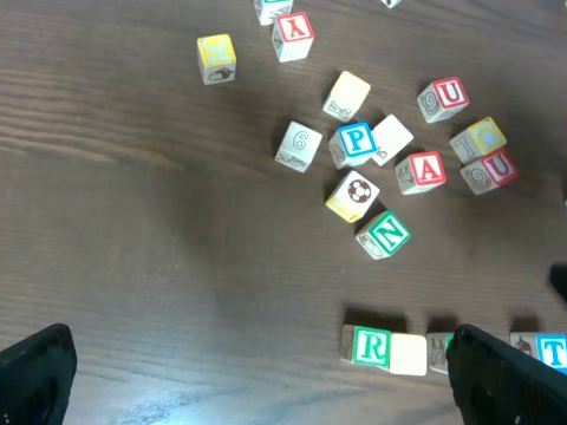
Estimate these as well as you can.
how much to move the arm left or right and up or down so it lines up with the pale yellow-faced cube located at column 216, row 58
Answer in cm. Left by 3.7 centimetres, up by 4.6 centimetres
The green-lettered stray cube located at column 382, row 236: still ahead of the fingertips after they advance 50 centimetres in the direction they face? No
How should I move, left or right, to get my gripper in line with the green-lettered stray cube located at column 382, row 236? Right
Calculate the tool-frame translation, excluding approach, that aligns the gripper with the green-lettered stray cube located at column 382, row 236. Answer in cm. Right by 10.4 centimetres, down by 8.7 centimetres
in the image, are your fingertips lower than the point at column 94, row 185 Yes
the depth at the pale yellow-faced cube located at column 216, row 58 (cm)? 34.0 centimetres
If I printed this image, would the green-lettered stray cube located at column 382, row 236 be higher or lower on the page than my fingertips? Higher
